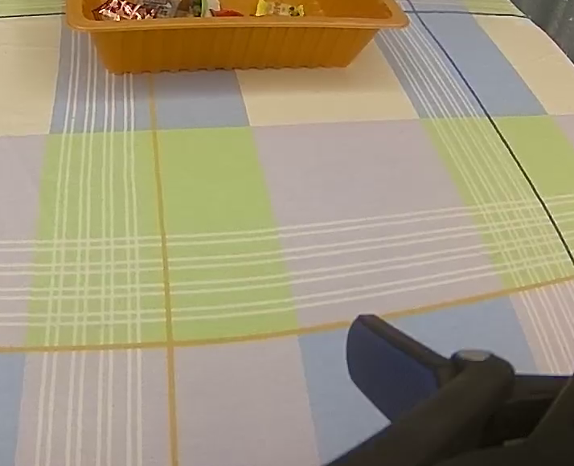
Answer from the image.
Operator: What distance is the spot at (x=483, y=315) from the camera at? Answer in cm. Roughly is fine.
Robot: Approx. 37 cm
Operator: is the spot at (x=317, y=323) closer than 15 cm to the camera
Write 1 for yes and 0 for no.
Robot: 0
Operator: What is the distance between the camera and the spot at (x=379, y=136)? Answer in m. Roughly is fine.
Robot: Approx. 0.47 m
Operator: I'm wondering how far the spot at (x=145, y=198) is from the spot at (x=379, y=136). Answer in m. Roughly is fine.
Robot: Approx. 0.19 m
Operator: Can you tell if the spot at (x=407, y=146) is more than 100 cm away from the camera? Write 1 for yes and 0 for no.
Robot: 0
